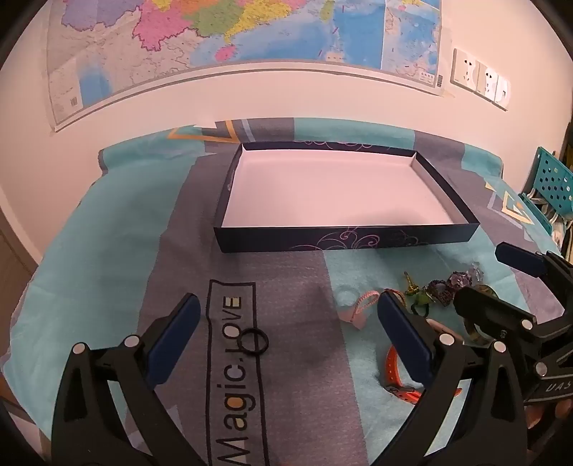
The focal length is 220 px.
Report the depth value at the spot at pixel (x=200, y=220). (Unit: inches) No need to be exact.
9 in
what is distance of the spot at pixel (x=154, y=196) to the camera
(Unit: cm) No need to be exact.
27 cm
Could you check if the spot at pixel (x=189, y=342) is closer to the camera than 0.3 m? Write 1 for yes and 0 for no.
1
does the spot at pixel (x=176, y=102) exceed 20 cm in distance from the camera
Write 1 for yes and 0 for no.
1
